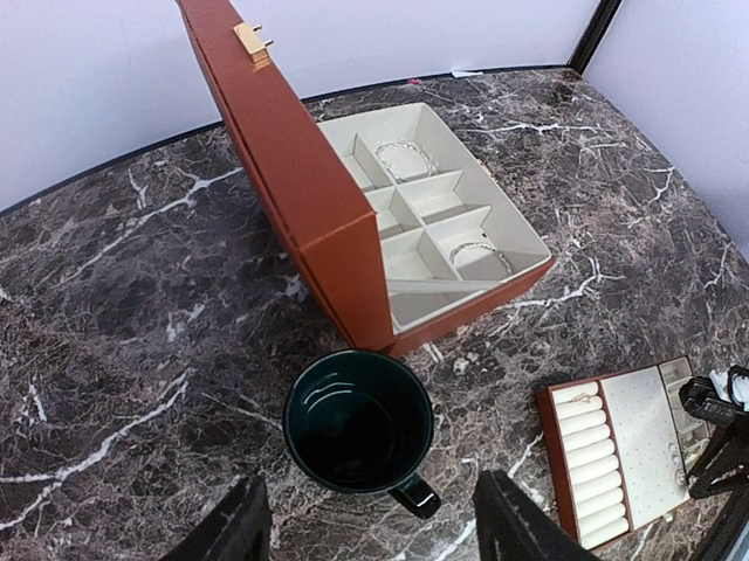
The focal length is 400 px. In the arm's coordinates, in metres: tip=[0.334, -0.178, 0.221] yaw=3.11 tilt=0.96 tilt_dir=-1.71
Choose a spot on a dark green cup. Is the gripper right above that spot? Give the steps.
Dark green cup: at (357, 414)
Where the gripper would land: (329, 497)
Offset right in the picture ≈ 0.020 m
Offset up in the picture ≈ 0.064 m
Picture right, in the arm's axes = (cos(yaw), sin(yaw)) = (cos(3.11), sin(3.11)) = (-1.000, 0.032)
Picture up, in the arm's axes = (-sin(yaw), cos(yaw)) = (-0.032, -1.000)
Move = offset right × picture right + offset up × picture up = 0.020 × (-1.000, 0.032) + 0.064 × (-0.032, -1.000) = (-0.022, -0.063) m
Goal = tip + move = (0.334, -0.178) + (-0.022, -0.063) = (0.312, -0.241) m
Length of the move = √((-0.022)² + (-0.063)²) = 0.067 m
Lined up (within 0.02 m)? 0.067 ≥ 0.02, so no
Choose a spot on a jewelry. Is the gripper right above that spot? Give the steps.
Jewelry: at (391, 145)
Where the gripper would land: (329, 497)
Offset right in the picture ≈ 0.057 m
Offset up in the picture ≈ 0.366 m
Picture right, in the arm's axes = (cos(yaw), sin(yaw)) = (cos(3.11), sin(3.11)) = (-1.000, 0.032)
Picture up, in the arm's axes = (-sin(yaw), cos(yaw)) = (-0.032, -1.000)
Move = offset right × picture right + offset up × picture up = 0.057 × (-1.000, 0.032) + 0.366 × (-0.032, -1.000) = (-0.069, -0.364) m
Goal = tip + move = (0.334, -0.178) + (-0.069, -0.364) = (0.265, -0.542) m
Length of the move = √((-0.069)² + (-0.364)²) = 0.370 m
Lined up (within 0.02 m)? 0.370 ≥ 0.02, so no
